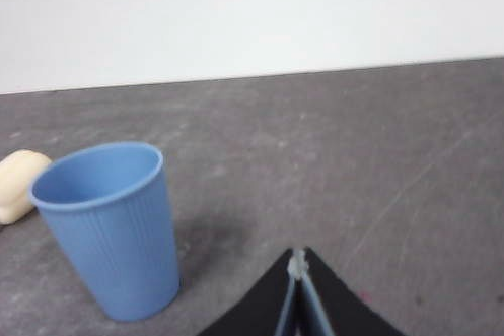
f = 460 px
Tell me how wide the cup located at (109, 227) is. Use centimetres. 7.2cm
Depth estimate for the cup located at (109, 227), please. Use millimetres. 259mm
